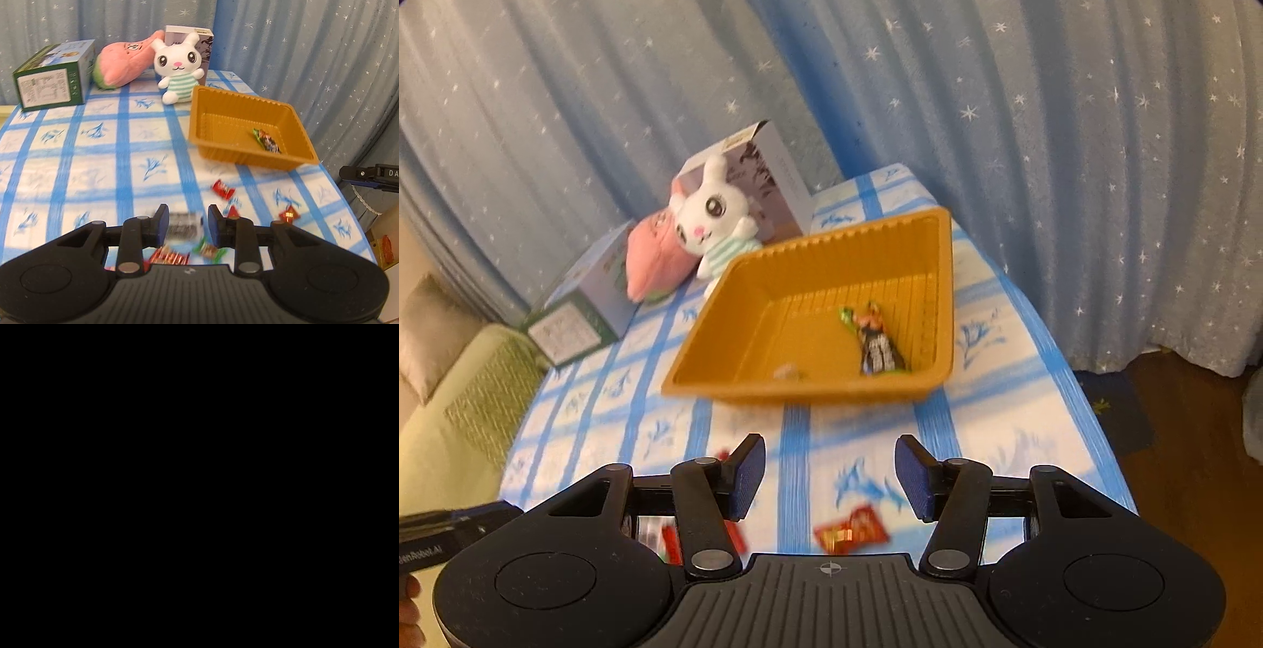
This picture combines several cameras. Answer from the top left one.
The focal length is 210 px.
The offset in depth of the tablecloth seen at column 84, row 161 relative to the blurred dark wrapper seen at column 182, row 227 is 6.9 cm.
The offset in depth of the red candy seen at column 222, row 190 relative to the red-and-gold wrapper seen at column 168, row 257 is 9.3 cm.
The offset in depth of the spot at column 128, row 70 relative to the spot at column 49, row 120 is 10.0 cm.
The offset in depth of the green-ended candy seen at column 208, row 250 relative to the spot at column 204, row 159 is -13.9 cm.
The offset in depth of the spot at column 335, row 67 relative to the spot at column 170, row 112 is 25.7 cm.
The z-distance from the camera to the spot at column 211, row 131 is 47.4 cm.
